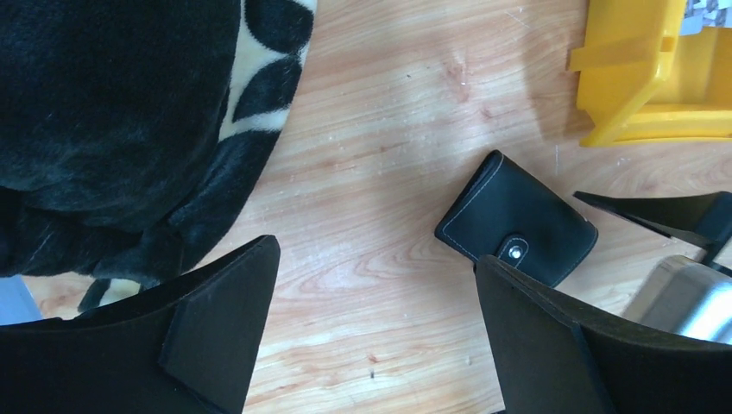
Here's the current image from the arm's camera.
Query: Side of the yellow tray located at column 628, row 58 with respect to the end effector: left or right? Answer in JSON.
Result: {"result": "right"}
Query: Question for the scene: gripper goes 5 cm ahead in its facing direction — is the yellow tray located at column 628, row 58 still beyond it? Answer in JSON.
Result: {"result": true}
